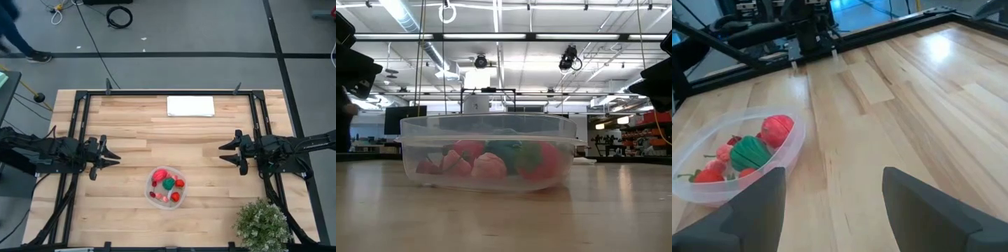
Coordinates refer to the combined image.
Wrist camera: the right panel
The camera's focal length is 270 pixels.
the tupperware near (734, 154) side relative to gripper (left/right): left
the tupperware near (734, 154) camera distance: 33 cm
